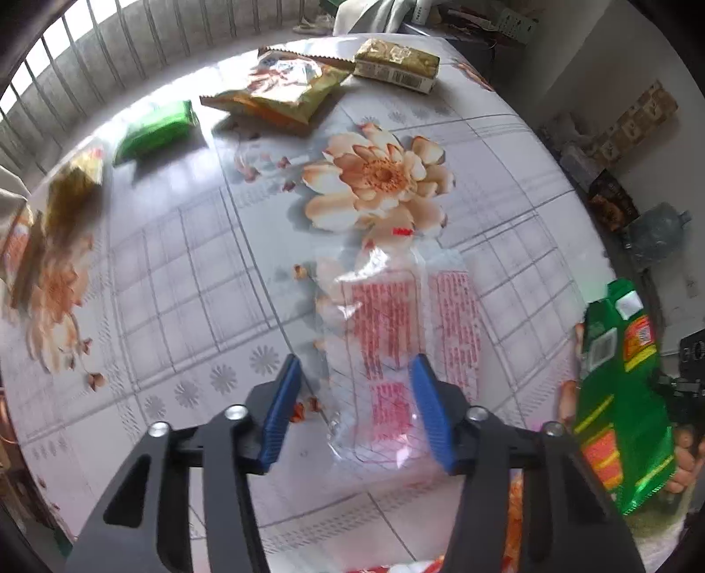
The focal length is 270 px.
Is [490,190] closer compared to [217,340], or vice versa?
[217,340]

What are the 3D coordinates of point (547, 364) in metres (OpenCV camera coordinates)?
(0.132, 0.046, 0.144)

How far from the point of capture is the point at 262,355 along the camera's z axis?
12.9cm

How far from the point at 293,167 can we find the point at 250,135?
0.165ft

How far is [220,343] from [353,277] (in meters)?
0.078

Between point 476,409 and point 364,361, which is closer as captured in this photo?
point 476,409

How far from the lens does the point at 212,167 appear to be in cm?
15.4

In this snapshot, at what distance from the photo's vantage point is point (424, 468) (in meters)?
0.121

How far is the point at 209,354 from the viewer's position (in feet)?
0.414

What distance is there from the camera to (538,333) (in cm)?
14.8

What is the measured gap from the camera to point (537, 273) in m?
0.159

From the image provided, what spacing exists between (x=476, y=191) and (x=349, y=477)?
199mm

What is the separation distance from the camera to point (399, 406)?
0.127 meters

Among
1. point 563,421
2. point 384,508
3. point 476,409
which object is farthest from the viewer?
point 563,421

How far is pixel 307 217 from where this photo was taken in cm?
15.0

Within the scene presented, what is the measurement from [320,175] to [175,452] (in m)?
0.163

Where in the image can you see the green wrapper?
(621,387)

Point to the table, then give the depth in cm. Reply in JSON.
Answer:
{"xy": [185, 247], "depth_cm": 13.9}

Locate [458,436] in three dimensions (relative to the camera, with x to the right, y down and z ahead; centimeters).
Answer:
(3.3, 4.4, 7.2)
